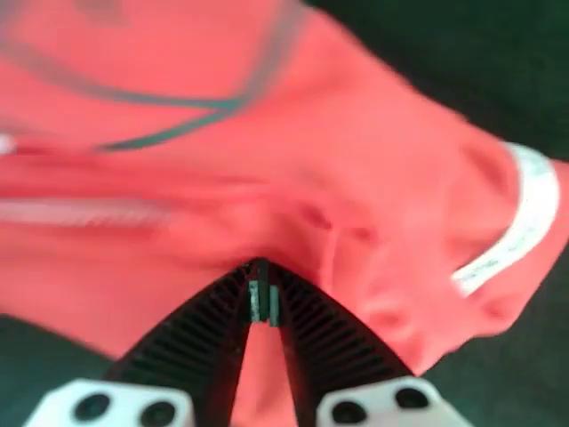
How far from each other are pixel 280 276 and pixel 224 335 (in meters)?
0.031

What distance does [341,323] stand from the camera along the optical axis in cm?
10.0

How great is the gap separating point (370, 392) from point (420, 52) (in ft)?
0.273

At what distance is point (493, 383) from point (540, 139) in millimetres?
96

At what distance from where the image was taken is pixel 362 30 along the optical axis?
103 millimetres

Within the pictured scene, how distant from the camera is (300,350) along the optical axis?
0.299ft

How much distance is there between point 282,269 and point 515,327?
0.285 feet

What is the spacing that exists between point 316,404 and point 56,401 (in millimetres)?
47

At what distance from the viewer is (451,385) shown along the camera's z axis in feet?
0.509

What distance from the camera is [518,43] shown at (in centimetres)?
10.3

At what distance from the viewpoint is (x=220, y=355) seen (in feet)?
0.293

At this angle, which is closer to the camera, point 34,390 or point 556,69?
point 556,69

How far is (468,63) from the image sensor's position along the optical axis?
10.6 centimetres

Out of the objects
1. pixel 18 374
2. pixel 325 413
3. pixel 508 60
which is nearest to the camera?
pixel 325 413

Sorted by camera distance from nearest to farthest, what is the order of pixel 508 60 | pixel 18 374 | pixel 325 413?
1. pixel 325 413
2. pixel 508 60
3. pixel 18 374

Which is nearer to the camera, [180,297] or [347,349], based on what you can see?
[347,349]

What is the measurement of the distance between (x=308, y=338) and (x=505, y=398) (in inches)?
4.32

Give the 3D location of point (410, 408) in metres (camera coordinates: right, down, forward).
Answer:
(0.022, 0.036, 0.075)

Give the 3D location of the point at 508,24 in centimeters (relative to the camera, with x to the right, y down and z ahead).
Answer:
(5.4, -4.8, 10.2)

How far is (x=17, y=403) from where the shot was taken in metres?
0.167

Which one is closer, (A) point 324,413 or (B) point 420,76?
(A) point 324,413

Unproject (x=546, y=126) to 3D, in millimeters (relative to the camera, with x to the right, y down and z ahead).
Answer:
(70, -24, 112)

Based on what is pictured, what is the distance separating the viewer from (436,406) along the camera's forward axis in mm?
74
